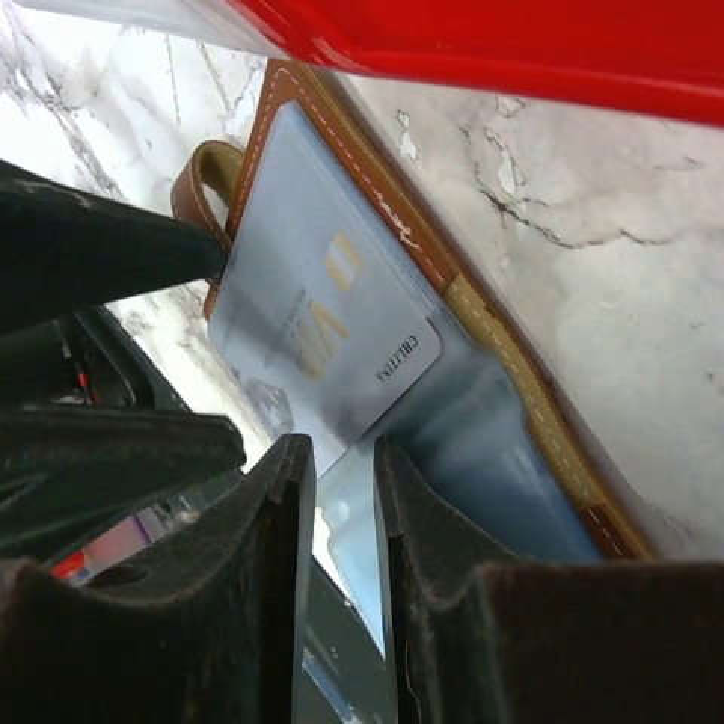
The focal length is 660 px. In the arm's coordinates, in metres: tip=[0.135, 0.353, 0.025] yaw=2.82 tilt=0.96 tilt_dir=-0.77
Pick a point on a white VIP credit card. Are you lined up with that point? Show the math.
White VIP credit card: at (323, 338)
Going straight down, the gripper lands at: (355, 442)
Error right in the image: about -0.011 m
Error up in the image: about 0.023 m
Image right, in the arm's axes = (cos(yaw), sin(yaw)) = (cos(2.82), sin(2.82)) = (-0.949, 0.316)
Image up, in the arm's axes = (-sin(yaw), cos(yaw)) = (-0.316, -0.949)
Move = error right * image right + error up * image up = -0.011 * (-0.949, 0.316) + 0.023 * (-0.316, -0.949) = (0.003, -0.025) m
Target = tip + move = (0.135, 0.353) + (0.003, -0.025) = (0.138, 0.328) m
Distance to move = sqrt(0.003^2 + (-0.025)^2) = 0.025 m
Lined up (within 0.02 m)? 0.025 >= 0.02, so no
